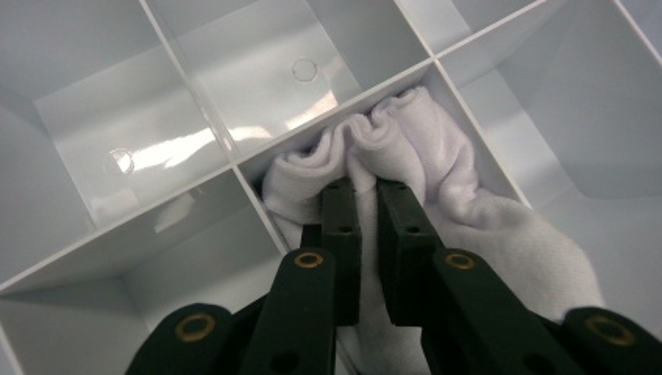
### Check whether the distance from the camera to the white cloth near (436,180) is below 7 centimeters. True or false?
False

### Which has the larger distance to the camera, the point at (595,172) or the point at (409,241)?
point at (595,172)

### Is the point at (327,308) nearer than 3 centimeters to the camera or not? True or false?
False

### Report the depth value at the point at (185,247). In centimetres, please. Leave out the unit.
20.5

